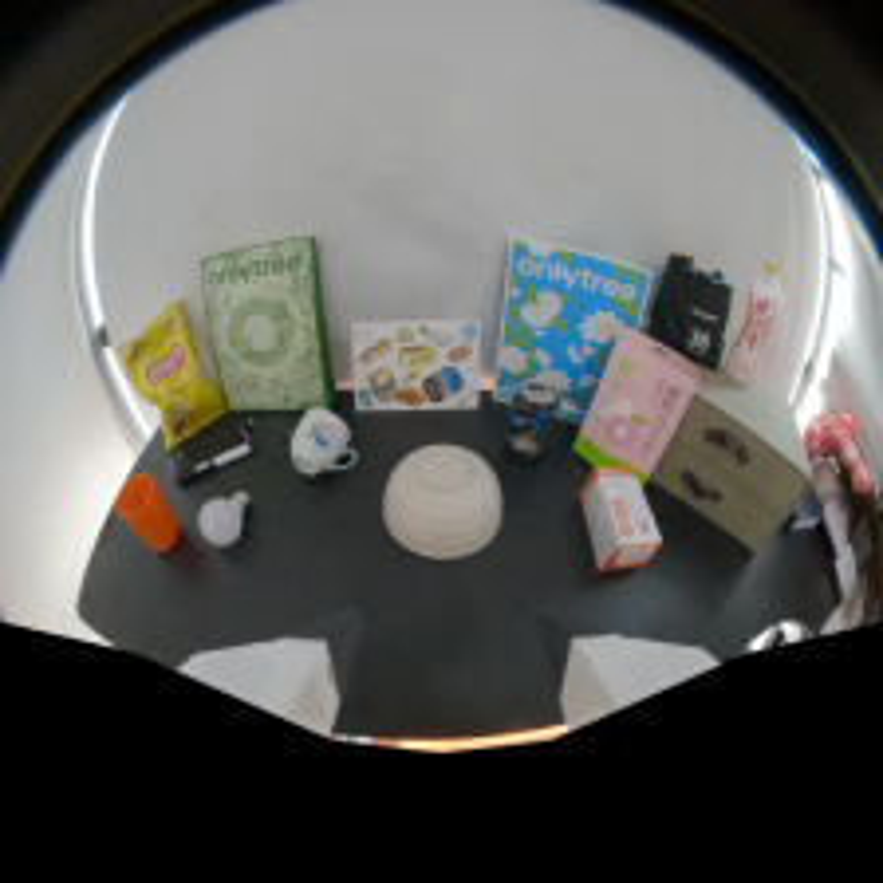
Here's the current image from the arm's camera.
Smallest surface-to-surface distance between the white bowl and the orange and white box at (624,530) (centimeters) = 11.2
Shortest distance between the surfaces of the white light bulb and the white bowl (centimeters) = 17.5
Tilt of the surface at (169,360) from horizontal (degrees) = 63
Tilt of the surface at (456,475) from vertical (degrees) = 82
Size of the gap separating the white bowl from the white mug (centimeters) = 7.2
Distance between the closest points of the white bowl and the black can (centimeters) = 8.8
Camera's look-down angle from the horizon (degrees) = 42
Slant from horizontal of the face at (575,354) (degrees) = 89
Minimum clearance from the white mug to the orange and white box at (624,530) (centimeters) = 29.2
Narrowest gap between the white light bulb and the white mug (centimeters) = 7.6
